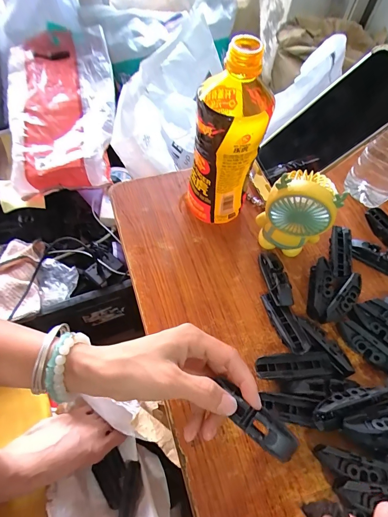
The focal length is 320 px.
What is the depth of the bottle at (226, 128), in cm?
33.3
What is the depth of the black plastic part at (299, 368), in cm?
30.4
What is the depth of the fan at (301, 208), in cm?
33.9
